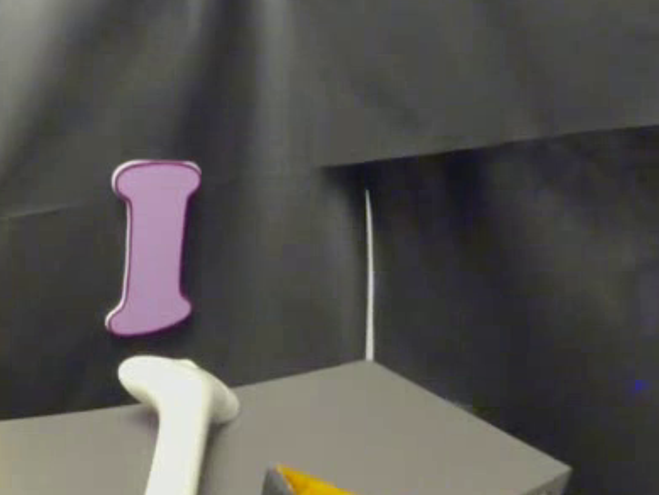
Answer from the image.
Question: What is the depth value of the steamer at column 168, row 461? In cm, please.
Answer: The steamer at column 168, row 461 sits about 30.6 centimeters away.

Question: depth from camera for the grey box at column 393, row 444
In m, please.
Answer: Maybe 0.409 meters.

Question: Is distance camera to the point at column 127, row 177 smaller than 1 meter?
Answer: Yes.

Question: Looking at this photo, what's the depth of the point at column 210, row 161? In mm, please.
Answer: Close to 775 millimeters.

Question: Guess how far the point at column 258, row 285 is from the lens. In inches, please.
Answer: Approximately 31.8 inches.

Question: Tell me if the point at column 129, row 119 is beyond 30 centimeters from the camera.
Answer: Yes.

